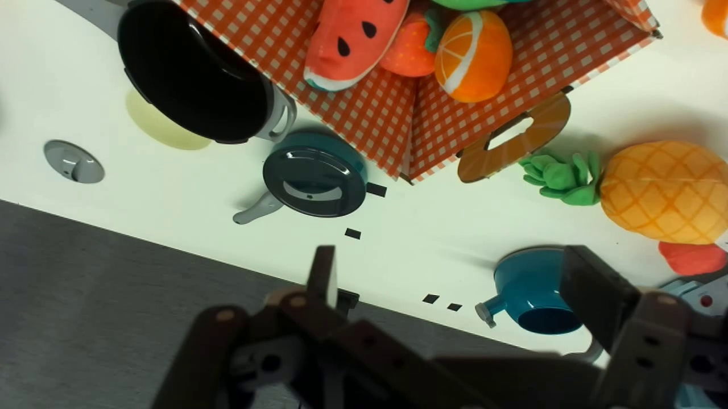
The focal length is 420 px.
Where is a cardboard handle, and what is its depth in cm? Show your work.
Location: (484, 161)
Edge pixels: (458, 173), (570, 108)
Size in pixels = sqrt((570 - 458)**2 + (173 - 108)**2) = 129 px
Physical size ~ 7.6 cm
Depth = focal length * physical size / size in pixels = 420 * 7.6 / 129 = 24.7 cm
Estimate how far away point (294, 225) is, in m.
0.56
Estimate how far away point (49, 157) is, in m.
0.54
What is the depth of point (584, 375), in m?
0.09
